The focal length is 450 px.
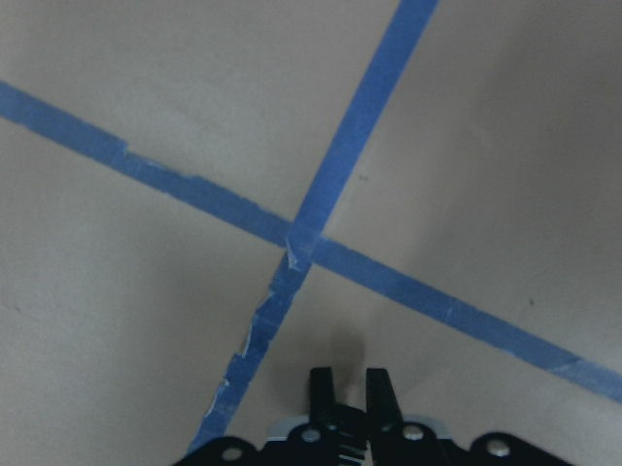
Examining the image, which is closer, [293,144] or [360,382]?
[293,144]

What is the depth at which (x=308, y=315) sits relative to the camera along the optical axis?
0.157 metres

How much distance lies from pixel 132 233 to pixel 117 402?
0.214 feet

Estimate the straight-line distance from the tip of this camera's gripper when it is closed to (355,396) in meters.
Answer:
0.006

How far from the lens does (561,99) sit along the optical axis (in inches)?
5.50

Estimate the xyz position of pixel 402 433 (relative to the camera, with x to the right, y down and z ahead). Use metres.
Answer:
(0.022, 0.050, 0.113)

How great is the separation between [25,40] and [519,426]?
8.37 inches

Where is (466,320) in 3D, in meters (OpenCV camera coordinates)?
(0.053, 0.030, 0.158)

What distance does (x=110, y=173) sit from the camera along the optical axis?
0.475 feet

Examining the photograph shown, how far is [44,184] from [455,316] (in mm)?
144

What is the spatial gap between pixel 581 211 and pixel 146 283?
0.148 m

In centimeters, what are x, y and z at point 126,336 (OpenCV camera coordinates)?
(-6.6, 3.6, 15.9)

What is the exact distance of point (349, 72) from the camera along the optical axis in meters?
0.137

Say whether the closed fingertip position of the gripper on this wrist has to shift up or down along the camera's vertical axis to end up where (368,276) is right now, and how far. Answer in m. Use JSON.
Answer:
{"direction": "up", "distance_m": 0.043}

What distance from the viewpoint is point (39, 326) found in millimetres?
158

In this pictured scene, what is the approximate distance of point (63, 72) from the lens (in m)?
0.137

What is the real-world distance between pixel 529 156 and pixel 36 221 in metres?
0.162

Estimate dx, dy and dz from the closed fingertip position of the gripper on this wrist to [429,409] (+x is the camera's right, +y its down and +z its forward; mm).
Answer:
(30, 7, 7)

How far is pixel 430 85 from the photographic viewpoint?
0.139 metres

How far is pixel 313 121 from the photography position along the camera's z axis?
141 millimetres

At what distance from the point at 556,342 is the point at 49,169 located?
18.2 cm

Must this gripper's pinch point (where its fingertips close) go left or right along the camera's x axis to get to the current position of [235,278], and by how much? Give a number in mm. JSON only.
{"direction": "left", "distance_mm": 39}

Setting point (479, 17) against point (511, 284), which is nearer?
point (479, 17)

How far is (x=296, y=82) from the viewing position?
138mm
